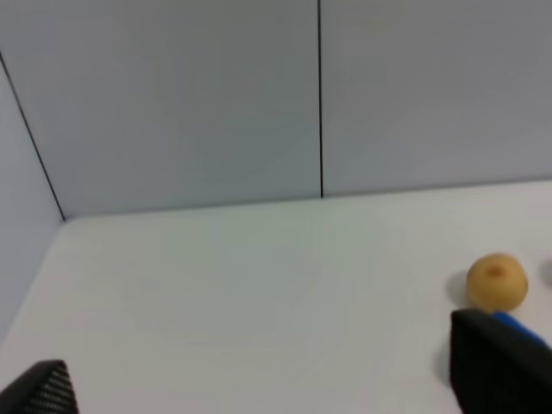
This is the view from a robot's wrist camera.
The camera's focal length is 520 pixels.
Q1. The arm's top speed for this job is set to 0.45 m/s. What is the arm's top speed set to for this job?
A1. 0.45 m/s

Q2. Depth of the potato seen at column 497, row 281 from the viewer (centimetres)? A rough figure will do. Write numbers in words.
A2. forty-seven centimetres

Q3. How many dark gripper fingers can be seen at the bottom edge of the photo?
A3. There are two dark gripper fingers.

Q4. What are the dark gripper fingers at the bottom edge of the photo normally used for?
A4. Grasping and holding objects

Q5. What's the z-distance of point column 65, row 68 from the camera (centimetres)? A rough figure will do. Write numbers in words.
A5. fifty-six centimetres

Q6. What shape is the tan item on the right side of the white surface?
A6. Roughly round

